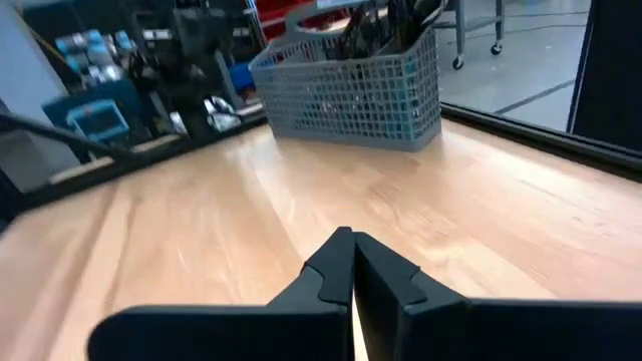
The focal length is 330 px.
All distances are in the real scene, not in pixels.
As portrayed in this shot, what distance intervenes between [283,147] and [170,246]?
0.830 feet

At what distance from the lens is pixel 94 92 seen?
2202 millimetres

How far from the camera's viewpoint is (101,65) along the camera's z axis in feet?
7.674

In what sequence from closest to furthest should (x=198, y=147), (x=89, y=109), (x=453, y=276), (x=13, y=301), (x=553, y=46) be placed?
(x=453, y=276), (x=13, y=301), (x=198, y=147), (x=89, y=109), (x=553, y=46)

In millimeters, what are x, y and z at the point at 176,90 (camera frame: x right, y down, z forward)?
(-272, -170, 598)

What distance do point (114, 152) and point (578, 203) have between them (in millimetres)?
709

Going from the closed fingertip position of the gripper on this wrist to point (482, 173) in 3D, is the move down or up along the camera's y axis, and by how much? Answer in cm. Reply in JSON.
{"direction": "up", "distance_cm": 2.8}

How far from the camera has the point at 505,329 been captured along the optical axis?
0.116ft

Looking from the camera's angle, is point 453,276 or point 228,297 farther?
point 228,297

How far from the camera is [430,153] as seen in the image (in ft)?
1.399

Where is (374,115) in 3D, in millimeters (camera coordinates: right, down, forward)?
(72, -94, 455)

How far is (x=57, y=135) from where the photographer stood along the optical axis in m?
0.569

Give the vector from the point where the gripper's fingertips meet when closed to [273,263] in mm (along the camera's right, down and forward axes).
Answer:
(-59, 60, 209)

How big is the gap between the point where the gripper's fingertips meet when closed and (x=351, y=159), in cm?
36.0

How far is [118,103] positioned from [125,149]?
203.3 centimetres

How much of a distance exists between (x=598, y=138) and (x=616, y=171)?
130.7 cm

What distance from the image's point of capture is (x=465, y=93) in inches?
116.45

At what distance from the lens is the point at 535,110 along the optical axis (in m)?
2.355

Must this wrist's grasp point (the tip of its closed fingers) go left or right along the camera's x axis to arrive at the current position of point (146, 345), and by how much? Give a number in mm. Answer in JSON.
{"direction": "left", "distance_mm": 30}

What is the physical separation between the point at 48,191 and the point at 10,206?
59mm

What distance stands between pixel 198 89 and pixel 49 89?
4443 mm

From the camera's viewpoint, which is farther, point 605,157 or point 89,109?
point 89,109

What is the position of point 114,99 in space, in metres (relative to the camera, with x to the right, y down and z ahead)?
(-1.467, -0.585, 2.269)

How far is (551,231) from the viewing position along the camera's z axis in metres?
0.268

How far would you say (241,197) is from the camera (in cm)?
44.8

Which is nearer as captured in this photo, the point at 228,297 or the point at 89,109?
the point at 228,297

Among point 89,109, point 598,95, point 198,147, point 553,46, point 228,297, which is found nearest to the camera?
point 228,297
